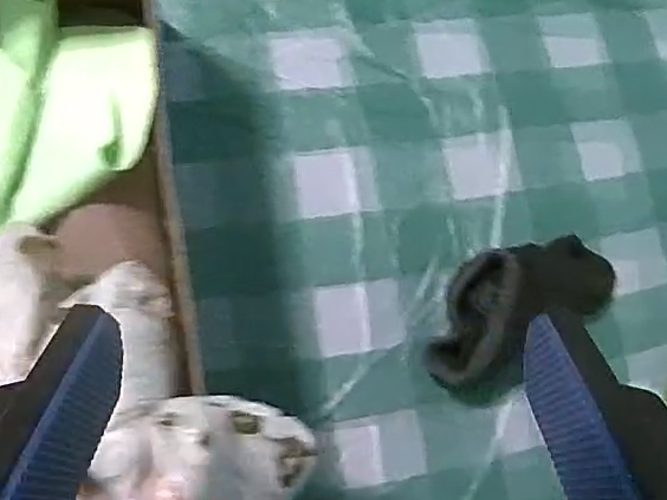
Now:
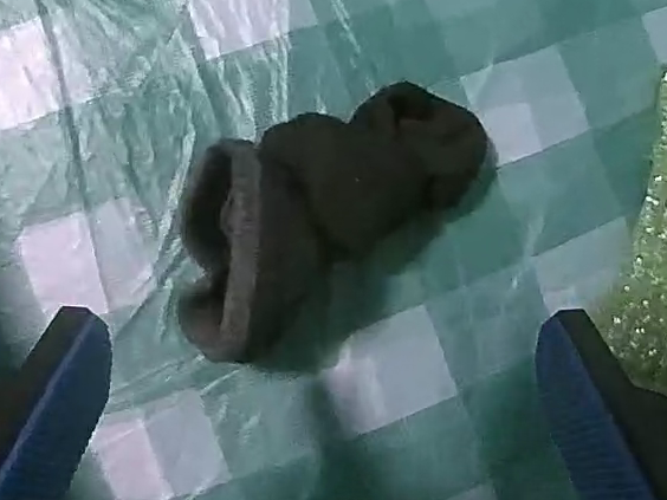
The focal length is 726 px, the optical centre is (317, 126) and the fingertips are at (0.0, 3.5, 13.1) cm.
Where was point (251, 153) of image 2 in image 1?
[511, 257]
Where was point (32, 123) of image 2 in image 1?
[335, 217]
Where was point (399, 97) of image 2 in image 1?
[571, 243]
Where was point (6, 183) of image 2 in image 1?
[311, 253]
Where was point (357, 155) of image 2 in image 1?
[558, 272]
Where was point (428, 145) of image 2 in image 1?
[588, 275]
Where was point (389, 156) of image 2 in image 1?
[569, 276]
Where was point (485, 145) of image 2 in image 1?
[613, 281]
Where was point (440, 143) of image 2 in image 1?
[593, 275]
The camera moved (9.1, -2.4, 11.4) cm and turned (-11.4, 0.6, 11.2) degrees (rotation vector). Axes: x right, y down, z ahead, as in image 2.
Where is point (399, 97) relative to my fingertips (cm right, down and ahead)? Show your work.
Match in image 1: (571, 243)
Lens distortion: too large to triangulate
Depth ≈ 20.3 cm
Right of the camera = (x - centre x) × depth / focal length = (399 - 317) × 20.3 / 726 = 2.3 cm
Down from the camera = (y - centre y) × depth / focal length = (97 - 126) × 20.3 / 726 = -0.8 cm
From the fingertips = (right, down, depth) - fingertips = (2.3, -0.8, 20.3) - (0.0, 3.5, 13.1) = (2.3, -4.3, 7.2) cm
Is that point where the fingertips would close? no
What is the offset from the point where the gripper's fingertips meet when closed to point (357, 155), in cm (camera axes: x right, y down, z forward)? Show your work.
Match in image 1: (558, 272)
Lens distortion: too large to triangulate
Depth ≈ 17.6 cm
Right of the camera = (x - centre x) × depth / focal length = (357 - 317) × 17.6 / 726 = 1.0 cm
Down from the camera = (y - centre y) × depth / focal length = (155 - 126) × 17.6 / 726 = 0.7 cm
From the fingertips = (right, down, depth) - fingertips = (1.0, 0.7, 17.6) - (0.0, 3.5, 13.1) = (1.0, -2.8, 4.5) cm
Is that point where the fingertips would close? no
